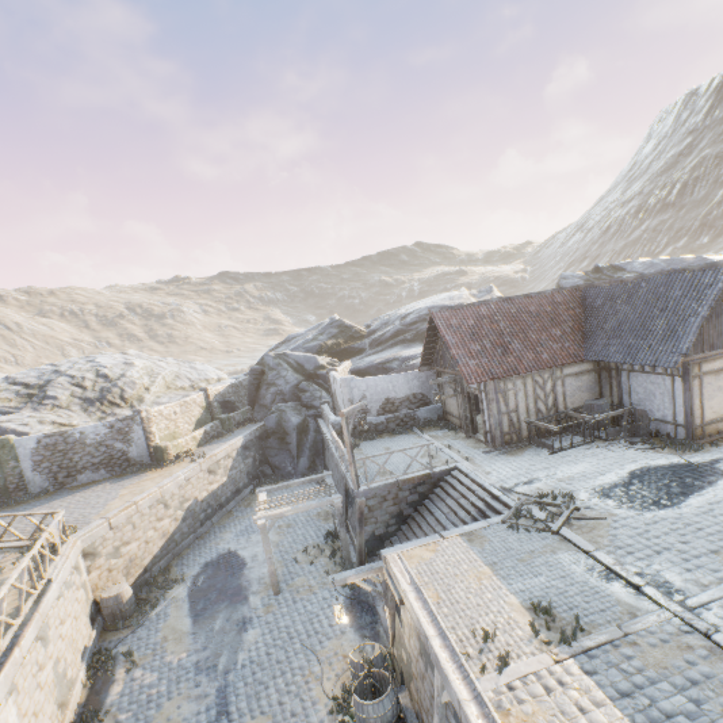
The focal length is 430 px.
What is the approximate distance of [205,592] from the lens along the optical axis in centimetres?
1686

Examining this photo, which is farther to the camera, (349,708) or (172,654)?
(172,654)

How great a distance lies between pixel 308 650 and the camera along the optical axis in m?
12.7

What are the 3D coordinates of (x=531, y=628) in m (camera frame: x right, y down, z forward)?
(3.15, 4.95, 7.57)

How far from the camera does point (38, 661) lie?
438 inches

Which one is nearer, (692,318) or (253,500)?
(692,318)

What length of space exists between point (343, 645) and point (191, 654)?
490cm

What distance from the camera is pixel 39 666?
1112cm

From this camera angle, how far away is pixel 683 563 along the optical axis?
28.0 feet

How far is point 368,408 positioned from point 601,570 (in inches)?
597

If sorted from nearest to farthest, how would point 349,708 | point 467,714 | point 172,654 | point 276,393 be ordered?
point 467,714 < point 349,708 < point 172,654 < point 276,393

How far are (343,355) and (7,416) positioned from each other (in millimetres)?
22354

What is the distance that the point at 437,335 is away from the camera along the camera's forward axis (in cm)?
2068

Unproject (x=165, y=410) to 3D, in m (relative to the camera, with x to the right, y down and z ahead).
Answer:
(-11.42, 3.00, 26.19)

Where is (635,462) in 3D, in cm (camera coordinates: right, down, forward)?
(918, 339, 1375)

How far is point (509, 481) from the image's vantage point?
14.1m

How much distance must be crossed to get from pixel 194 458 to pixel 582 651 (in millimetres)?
21948

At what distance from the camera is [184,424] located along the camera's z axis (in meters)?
27.6

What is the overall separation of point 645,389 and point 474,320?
7220 mm

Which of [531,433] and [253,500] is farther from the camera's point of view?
[253,500]

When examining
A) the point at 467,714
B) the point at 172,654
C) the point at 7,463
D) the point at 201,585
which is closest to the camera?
the point at 467,714

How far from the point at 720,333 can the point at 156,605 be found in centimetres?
2258

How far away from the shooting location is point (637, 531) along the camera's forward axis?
9964mm
